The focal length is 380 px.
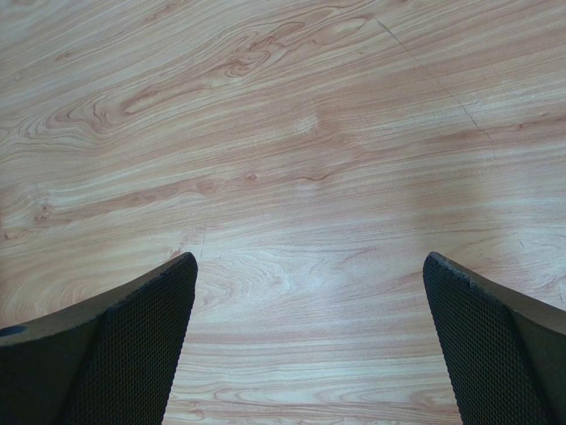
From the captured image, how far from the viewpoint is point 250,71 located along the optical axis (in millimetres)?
333

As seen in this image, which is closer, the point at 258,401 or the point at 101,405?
the point at 101,405

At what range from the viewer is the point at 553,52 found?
0.230 metres

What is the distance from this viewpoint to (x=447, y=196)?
26.0cm

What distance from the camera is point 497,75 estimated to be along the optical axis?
9.66 inches

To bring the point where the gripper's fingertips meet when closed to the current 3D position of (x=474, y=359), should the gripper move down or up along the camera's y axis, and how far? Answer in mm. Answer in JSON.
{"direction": "down", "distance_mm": 23}

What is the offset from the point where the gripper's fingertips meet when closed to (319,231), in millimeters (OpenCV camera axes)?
(18, -1, 154)

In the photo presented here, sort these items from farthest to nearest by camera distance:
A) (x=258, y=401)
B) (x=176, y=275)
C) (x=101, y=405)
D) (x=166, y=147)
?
(x=166, y=147) > (x=258, y=401) > (x=176, y=275) > (x=101, y=405)

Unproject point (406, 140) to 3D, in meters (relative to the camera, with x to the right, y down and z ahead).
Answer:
(0.091, -0.053, 0.273)

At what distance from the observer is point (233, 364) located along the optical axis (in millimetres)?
340

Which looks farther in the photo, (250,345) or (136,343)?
(250,345)

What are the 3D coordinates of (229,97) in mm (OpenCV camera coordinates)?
(-47, -102, 343)

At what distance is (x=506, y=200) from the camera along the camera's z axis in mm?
243

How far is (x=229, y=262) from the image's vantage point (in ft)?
1.120

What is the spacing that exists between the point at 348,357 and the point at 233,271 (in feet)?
0.401

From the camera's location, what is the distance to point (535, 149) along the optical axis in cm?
23.5

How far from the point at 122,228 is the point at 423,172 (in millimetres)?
298

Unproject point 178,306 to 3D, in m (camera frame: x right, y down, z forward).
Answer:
(-0.034, 0.031, 0.130)

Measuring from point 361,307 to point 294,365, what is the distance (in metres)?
0.078

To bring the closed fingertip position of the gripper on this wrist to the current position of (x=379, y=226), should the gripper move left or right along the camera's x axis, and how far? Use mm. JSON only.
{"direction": "right", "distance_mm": 62}

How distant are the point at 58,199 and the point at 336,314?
0.343 metres

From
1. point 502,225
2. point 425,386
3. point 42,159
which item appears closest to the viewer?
point 502,225

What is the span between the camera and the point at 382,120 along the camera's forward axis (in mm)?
281

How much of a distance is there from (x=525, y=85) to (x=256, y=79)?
207 millimetres

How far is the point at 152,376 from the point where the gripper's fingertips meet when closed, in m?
0.069

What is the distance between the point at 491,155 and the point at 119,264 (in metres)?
0.356

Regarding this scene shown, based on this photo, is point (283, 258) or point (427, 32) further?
point (283, 258)
